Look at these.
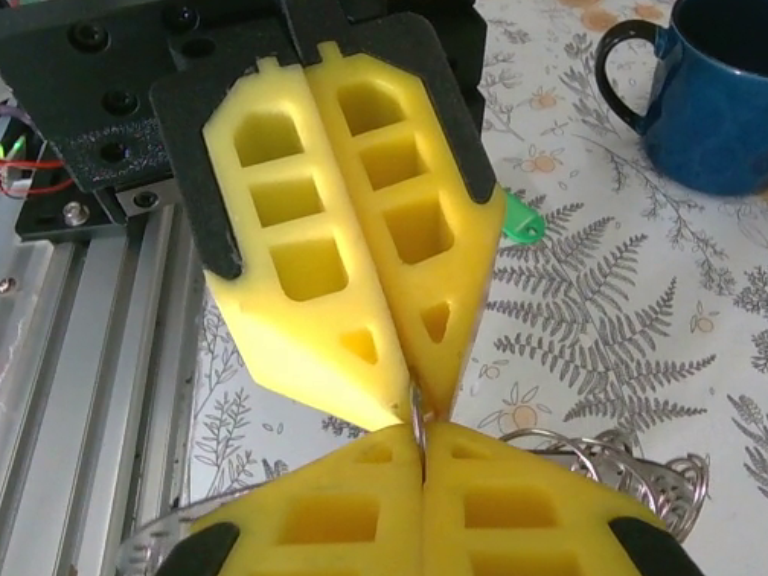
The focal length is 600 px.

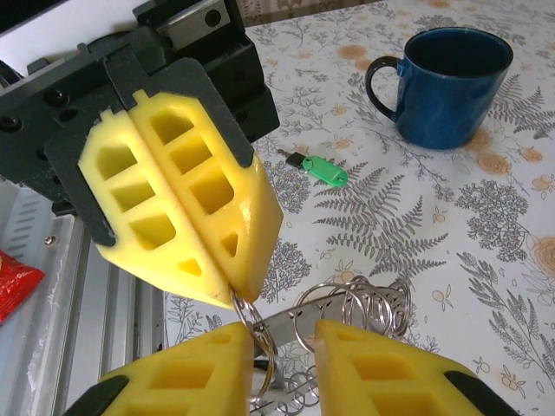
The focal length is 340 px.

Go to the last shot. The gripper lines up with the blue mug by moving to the right.
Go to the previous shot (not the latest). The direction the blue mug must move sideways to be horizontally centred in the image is left.
